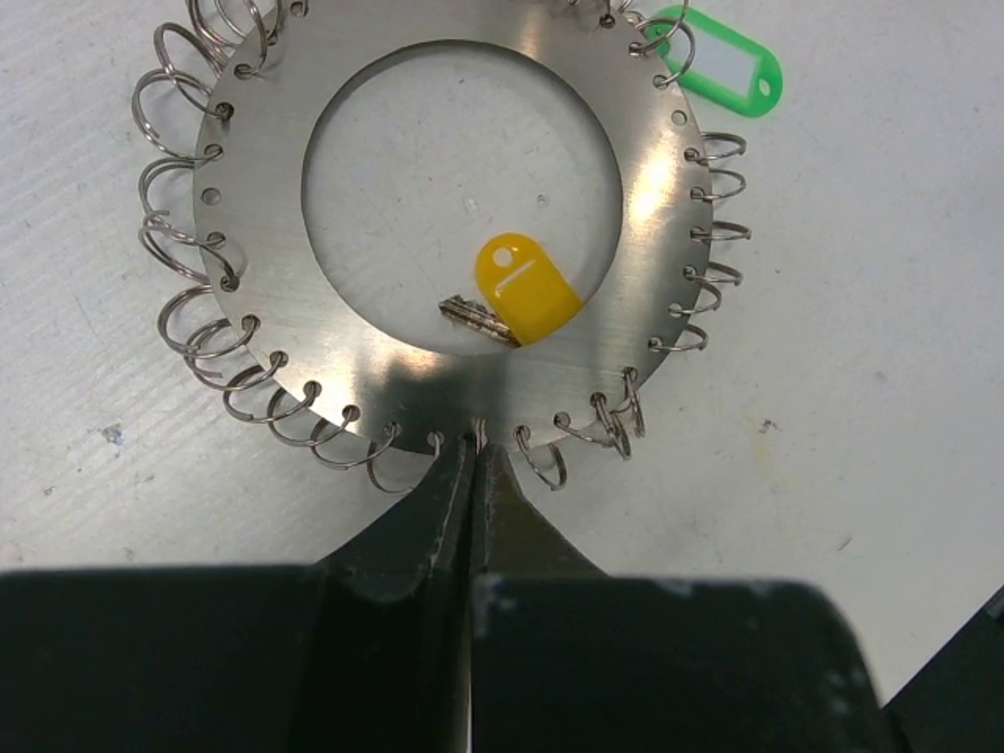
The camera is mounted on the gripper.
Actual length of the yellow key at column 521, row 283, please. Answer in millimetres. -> 31
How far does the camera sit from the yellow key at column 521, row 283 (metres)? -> 0.174
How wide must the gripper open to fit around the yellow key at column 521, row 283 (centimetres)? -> 2.1
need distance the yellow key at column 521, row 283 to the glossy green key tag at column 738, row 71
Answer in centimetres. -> 9.9
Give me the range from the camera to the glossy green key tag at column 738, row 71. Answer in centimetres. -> 19.2
